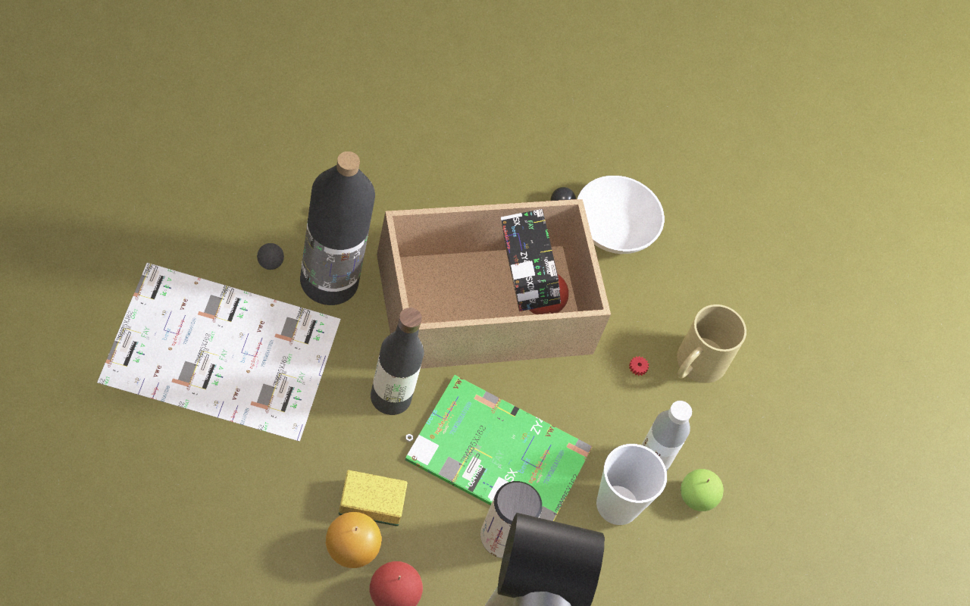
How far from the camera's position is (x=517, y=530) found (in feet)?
5.227

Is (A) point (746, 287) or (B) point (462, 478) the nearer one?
(B) point (462, 478)

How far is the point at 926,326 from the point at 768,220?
298mm

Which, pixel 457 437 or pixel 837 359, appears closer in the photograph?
pixel 457 437

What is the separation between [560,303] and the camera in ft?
8.221

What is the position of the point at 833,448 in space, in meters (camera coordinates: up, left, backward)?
(-0.216, -0.520, -2.545)

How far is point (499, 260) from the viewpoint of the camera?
2615mm

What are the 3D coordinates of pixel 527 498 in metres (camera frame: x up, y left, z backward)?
(-0.262, -0.057, -2.287)

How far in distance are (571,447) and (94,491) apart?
673 mm

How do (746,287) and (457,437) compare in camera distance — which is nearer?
(457,437)

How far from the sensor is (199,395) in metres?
2.421

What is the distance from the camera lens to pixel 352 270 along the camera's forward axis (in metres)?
2.464

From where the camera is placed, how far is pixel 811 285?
8.820 feet

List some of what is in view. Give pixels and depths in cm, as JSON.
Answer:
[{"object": "box", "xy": [530, 260], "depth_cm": 245.6}]

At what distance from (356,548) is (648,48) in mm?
1070

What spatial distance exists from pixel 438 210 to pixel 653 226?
37.2cm

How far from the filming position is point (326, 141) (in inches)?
105.48

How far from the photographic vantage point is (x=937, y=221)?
2.794 metres
